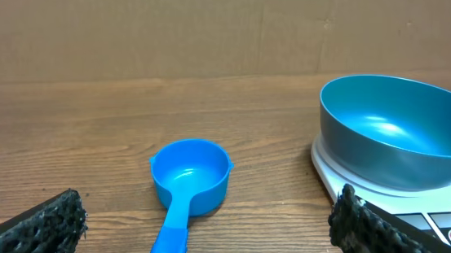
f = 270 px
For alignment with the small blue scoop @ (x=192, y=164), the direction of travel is left.
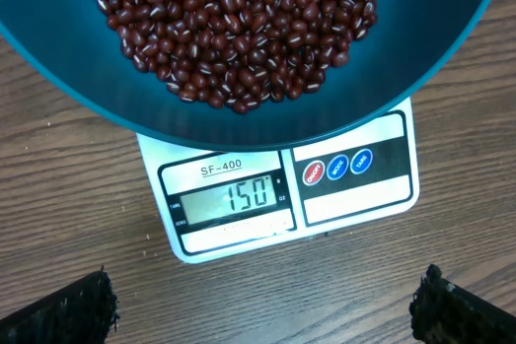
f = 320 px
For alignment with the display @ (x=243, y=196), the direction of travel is left.
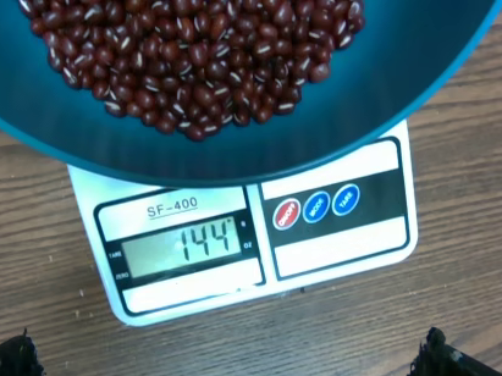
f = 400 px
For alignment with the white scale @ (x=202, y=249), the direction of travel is left.
